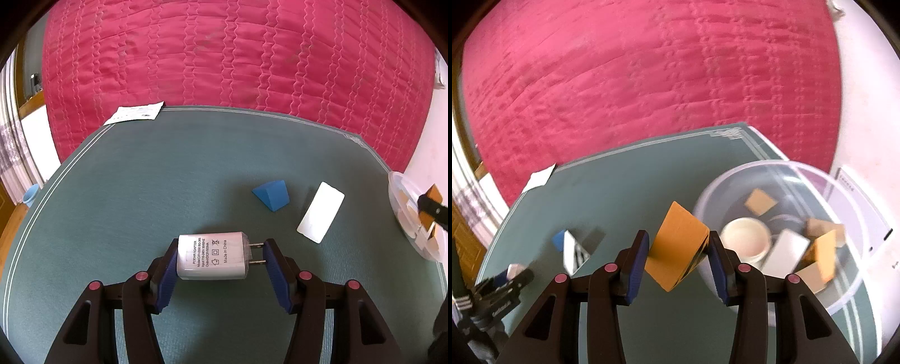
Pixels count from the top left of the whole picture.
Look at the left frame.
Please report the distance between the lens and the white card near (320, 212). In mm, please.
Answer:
155
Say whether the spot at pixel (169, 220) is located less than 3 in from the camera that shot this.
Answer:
No.
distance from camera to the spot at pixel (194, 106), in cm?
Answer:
41
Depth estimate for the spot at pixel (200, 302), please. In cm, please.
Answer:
11
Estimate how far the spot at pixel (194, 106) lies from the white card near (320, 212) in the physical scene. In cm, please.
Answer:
40
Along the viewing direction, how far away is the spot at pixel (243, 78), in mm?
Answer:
373
